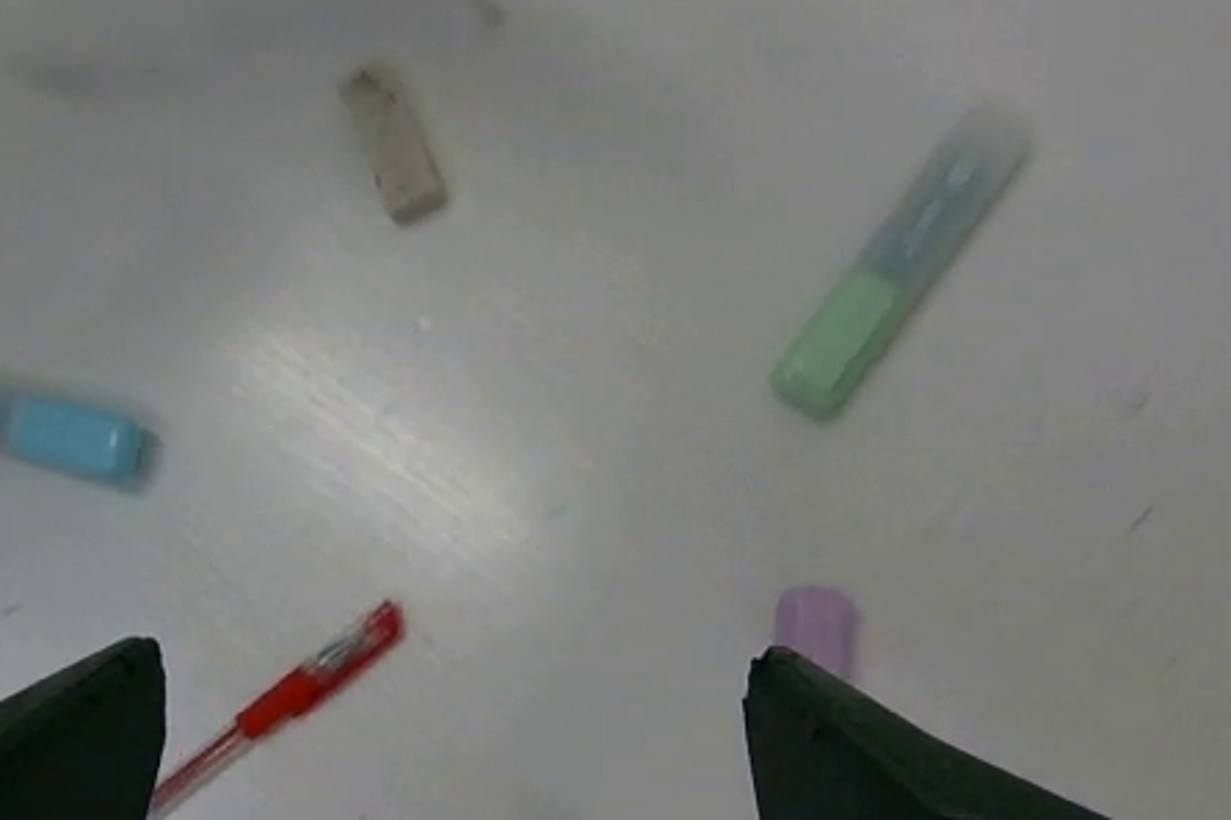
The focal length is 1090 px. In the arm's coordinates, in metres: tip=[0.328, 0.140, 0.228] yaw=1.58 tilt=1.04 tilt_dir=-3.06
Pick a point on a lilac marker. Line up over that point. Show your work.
Lilac marker: at (815, 617)
Spot straight below the gripper: (549, 689)
Gap right in the picture ≈ 0.083 m
Gap up in the picture ≈ 0.022 m
Picture right, in the arm's axes = (cos(yaw), sin(yaw)) = (cos(1.58), sin(1.58)) = (-0.009, 1.000)
Picture up, in the arm's axes = (-sin(yaw), cos(yaw)) = (-1.000, -0.009)
Move = gap right × picture right + gap up × picture up = 0.083 × (-0.009, 1.000) + 0.022 × (-1.000, -0.009) = (-0.023, 0.083) m
New position = tip + move = (0.328, 0.140) + (-0.023, 0.083) = (0.305, 0.223) m
Distance to move = √((-0.023)² + 0.083²) = 0.086 m
Already lined up (within 0.02 m)? 0.086 ≥ 0.02, so no
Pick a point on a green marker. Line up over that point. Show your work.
Green marker: at (981, 155)
Spot straight below the gripper: (549, 689)
Gap right in the picture ≈ 0.142 m
Gap up in the picture ≈ 0.173 m
Picture right, in the arm's axes = (cos(yaw), sin(yaw)) = (cos(1.58), sin(1.58)) = (-0.009, 1.000)
Picture up, in the arm's axes = (-sin(yaw), cos(yaw)) = (-1.000, -0.009)
Move = gap right × picture right + gap up × picture up = 0.142 × (-0.009, 1.000) + 0.173 × (-1.000, -0.009) = (-0.174, 0.140) m
New position = tip + move = (0.328, 0.140) + (-0.174, 0.140) = (0.154, 0.280) m
Distance to move = √((-0.174)² + 0.140²) = 0.223 m
Already lined up (within 0.02 m)? 0.223 ≥ 0.02, so no
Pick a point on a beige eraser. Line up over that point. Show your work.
Beige eraser: at (373, 95)
Spot straight below the gripper: (549, 689)
Gap right in the picture ≈ -0.060 m
Gap up in the picture ≈ 0.205 m
Picture right, in the arm's axes = (cos(yaw), sin(yaw)) = (cos(1.58), sin(1.58)) = (-0.009, 1.000)
Picture up, in the arm's axes = (-sin(yaw), cos(yaw)) = (-1.000, -0.009)
Move = gap right × picture right + gap up × picture up = -0.060 × (-0.009, 1.000) + 0.205 × (-1.000, -0.009) = (-0.204, -0.062) m
New position = tip + move = (0.328, 0.140) + (-0.204, -0.062) = (0.124, 0.078) m
Distance to move = √((-0.204)² + (-0.062)²) = 0.213 m
Already lined up (within 0.02 m)? 0.213 ≥ 0.02, so no
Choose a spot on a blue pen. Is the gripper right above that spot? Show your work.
Blue pen: at (73, 437)
Spot straight below the gripper: (549, 689)
Gap right in the picture ≈ -0.161 m
Gap up in the picture ≈ 0.083 m
Picture right, in the arm's axes = (cos(yaw), sin(yaw)) = (cos(1.58), sin(1.58)) = (-0.009, 1.000)
Picture up, in the arm's axes = (-sin(yaw), cos(yaw)) = (-1.000, -0.009)
Move = gap right × picture right + gap up × picture up = -0.161 × (-0.009, 1.000) + 0.083 × (-1.000, -0.009) = (-0.082, -0.162) m
New position = tip + move = (0.328, 0.140) + (-0.082, -0.162) = (0.246, -0.022) m
Distance to move = √((-0.082)² + (-0.162)²) = 0.182 m
Lined up (within 0.02 m)? 0.182 ≥ 0.02, so no
